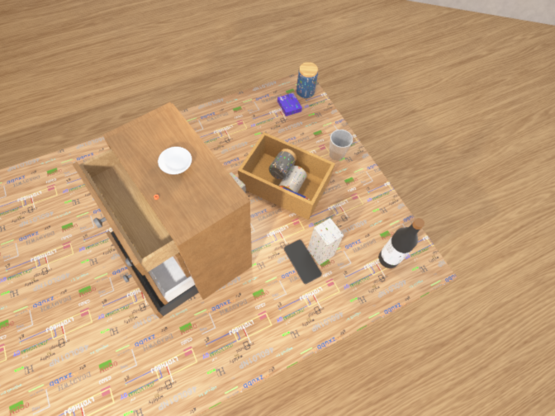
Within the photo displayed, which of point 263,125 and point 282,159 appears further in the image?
point 263,125

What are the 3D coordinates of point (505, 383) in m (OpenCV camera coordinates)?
(1.162, 0.896, 1.996)

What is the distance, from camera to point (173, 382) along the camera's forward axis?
1.190 m

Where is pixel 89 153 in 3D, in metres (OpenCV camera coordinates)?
(-0.749, -0.216, 1.559)

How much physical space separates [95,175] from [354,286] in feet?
2.934

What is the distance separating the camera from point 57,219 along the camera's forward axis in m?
1.420

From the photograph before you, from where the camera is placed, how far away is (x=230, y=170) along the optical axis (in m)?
1.554

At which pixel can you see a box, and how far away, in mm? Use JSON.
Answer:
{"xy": [324, 241], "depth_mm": 1228}

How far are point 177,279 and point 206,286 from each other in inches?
3.59

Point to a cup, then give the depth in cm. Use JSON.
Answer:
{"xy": [341, 141], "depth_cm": 158.6}

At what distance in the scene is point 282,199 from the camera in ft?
4.703

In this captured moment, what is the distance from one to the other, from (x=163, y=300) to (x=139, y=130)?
495 millimetres

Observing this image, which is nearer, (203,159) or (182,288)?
(203,159)

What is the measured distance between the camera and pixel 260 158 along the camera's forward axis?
5.174 ft

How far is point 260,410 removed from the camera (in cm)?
188.7

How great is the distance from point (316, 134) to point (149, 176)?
0.874 meters

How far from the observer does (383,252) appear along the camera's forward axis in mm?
1352

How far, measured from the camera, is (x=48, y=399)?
1153 mm

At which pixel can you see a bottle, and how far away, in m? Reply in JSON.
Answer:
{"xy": [400, 244], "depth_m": 1.227}

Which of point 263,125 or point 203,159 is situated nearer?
point 203,159
